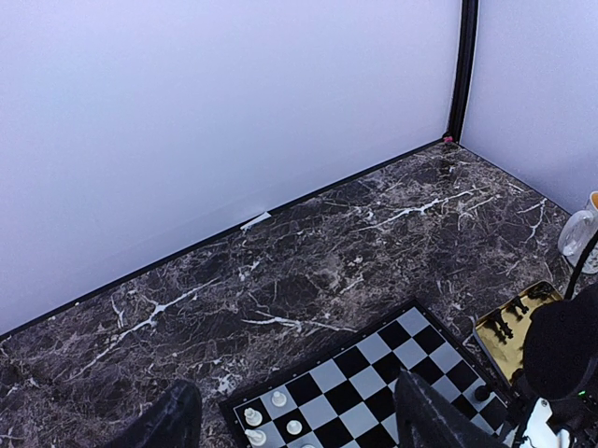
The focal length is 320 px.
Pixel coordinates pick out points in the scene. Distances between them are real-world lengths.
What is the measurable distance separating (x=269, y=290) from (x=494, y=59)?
0.714m

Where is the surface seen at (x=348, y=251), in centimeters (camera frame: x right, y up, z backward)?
(9.0, -4.1, -49.3)

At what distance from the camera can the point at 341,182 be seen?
629 mm

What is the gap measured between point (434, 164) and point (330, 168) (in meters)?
0.241

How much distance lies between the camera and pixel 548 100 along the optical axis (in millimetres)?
500

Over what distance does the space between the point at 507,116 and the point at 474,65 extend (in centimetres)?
15.1

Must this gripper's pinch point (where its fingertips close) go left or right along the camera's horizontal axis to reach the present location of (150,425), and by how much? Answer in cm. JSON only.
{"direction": "left", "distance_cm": 3.6}

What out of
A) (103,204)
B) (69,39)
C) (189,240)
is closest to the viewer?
(69,39)

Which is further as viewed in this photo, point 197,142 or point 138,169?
point 197,142

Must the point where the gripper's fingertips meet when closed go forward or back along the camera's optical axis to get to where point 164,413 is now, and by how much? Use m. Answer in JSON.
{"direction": "back", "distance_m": 0.025}

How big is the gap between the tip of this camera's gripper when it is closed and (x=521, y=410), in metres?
0.226

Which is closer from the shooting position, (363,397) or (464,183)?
(363,397)

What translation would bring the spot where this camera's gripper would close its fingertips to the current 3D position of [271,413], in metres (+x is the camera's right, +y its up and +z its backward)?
(-0.024, -0.150, -0.213)

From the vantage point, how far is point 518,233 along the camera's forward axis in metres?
0.478

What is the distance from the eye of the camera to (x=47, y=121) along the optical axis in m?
0.321

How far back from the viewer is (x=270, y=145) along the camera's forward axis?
531 mm

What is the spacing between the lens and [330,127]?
0.574m

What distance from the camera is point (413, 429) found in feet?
0.247

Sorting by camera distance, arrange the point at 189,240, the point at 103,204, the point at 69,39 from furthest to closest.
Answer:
the point at 189,240, the point at 103,204, the point at 69,39

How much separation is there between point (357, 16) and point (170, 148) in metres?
0.383

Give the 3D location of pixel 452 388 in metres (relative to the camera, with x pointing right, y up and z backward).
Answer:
(0.182, -0.184, -0.298)

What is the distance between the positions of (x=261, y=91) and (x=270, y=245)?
246 millimetres

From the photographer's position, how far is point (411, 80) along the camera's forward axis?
611 millimetres

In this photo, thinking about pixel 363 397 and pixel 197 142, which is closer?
pixel 363 397

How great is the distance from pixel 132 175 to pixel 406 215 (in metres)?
0.457

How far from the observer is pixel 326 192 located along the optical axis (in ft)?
1.994

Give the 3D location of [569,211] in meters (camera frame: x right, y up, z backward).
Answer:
(0.643, 0.032, -0.545)
